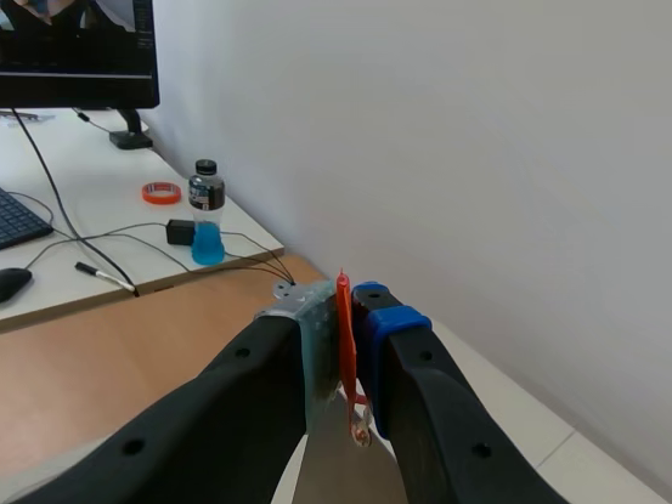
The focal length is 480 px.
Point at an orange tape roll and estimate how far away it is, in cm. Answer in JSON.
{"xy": [161, 193], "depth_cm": 119.6}
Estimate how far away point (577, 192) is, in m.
0.618
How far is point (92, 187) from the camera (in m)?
1.172
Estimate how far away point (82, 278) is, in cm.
90.0
